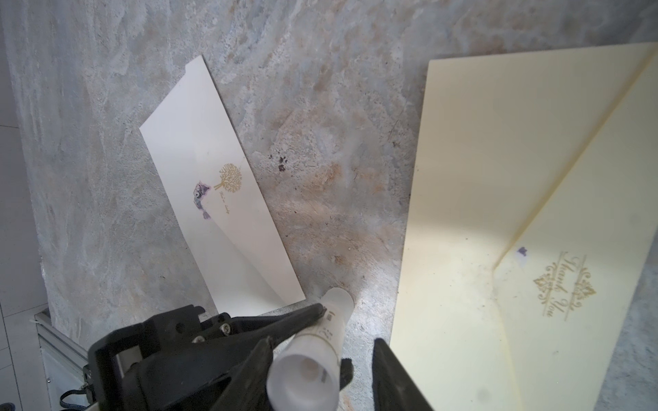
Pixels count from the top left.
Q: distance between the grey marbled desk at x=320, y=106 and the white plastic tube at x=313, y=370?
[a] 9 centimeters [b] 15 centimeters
[b] 15 centimeters
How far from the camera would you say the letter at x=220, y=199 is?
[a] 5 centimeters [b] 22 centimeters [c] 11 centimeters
[b] 22 centimeters
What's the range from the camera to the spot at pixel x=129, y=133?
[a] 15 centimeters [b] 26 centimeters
[b] 26 centimeters
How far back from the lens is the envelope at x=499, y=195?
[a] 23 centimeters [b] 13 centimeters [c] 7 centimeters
[b] 13 centimeters
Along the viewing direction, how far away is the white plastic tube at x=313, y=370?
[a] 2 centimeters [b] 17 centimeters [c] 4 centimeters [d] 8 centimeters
[d] 8 centimeters
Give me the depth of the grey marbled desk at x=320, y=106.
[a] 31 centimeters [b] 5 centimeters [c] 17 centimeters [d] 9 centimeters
[c] 17 centimeters
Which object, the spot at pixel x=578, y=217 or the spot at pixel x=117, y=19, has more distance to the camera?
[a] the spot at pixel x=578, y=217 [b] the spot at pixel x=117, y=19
[b] the spot at pixel x=117, y=19
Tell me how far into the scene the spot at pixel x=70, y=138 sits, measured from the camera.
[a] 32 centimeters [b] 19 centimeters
[a] 32 centimeters
